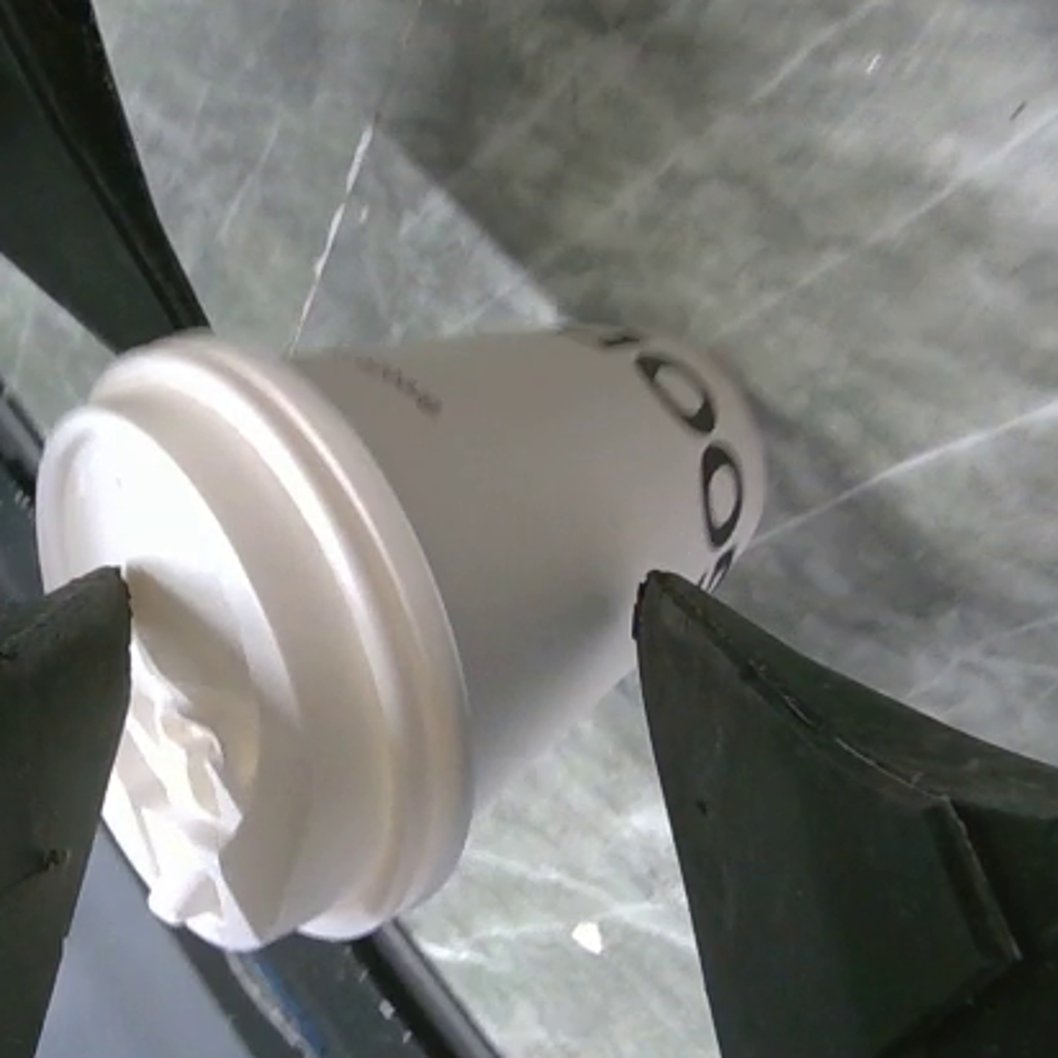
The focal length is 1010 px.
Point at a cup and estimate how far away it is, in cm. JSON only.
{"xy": [383, 553], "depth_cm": 11.9}
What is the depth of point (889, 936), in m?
0.07
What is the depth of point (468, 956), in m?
0.31
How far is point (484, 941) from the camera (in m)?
0.30
